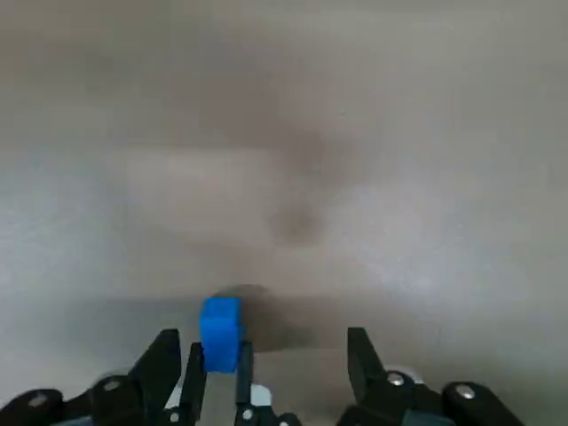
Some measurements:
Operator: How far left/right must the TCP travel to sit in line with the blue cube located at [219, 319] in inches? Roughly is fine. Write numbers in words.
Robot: Left: one inch
